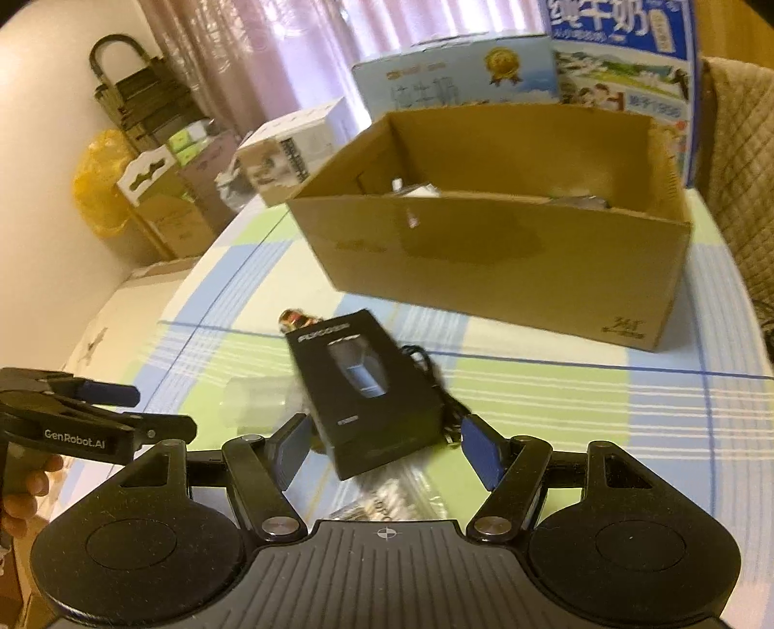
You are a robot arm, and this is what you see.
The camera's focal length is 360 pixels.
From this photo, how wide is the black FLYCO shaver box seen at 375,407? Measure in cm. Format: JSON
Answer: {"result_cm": 7.9}
